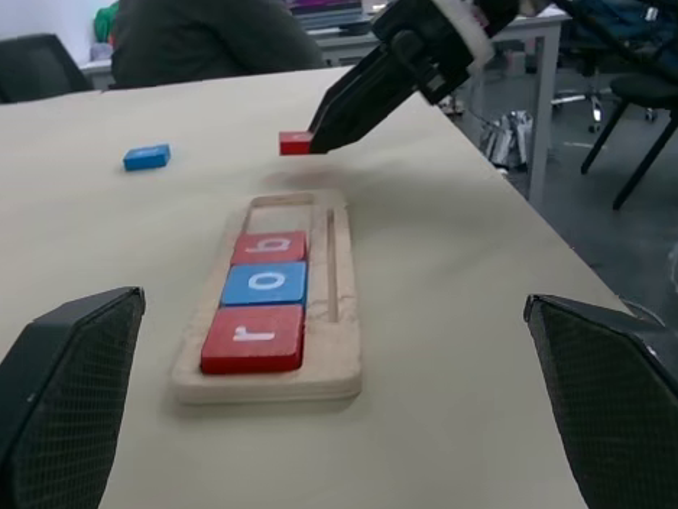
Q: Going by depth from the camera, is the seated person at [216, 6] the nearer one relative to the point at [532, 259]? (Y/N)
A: N.
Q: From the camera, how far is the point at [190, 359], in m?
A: 0.184
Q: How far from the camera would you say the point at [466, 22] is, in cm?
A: 29.5
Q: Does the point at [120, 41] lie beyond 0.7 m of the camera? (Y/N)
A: Y.
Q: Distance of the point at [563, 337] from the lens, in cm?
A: 9.4
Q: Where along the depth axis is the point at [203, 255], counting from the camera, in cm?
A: 27.7
